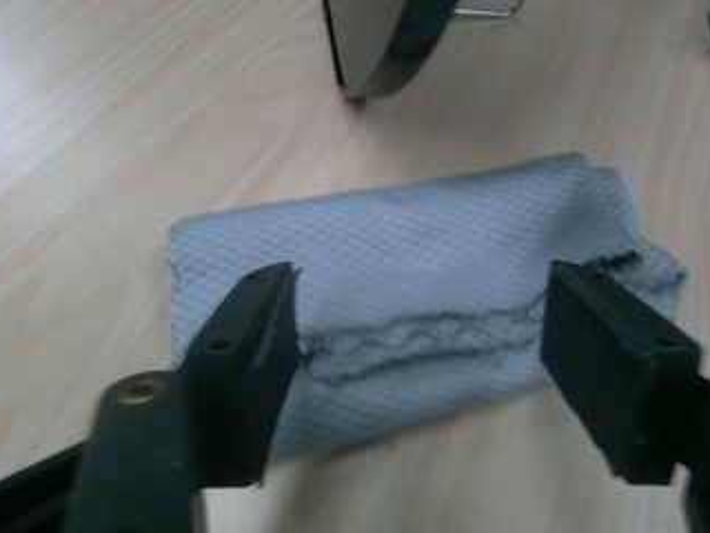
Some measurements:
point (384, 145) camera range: 6.7 inches
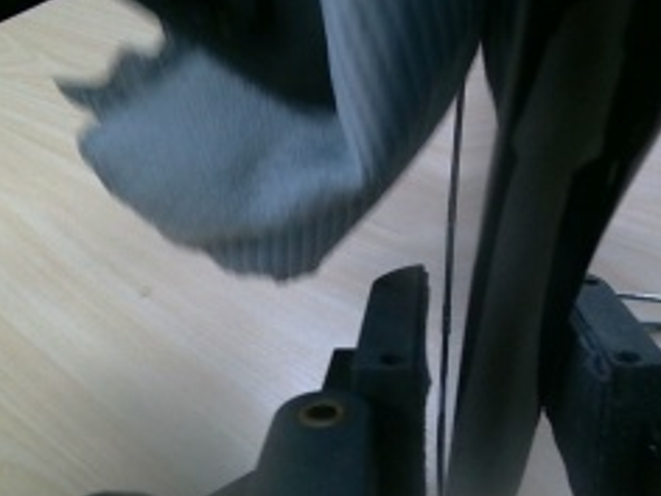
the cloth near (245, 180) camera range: 4.1 inches
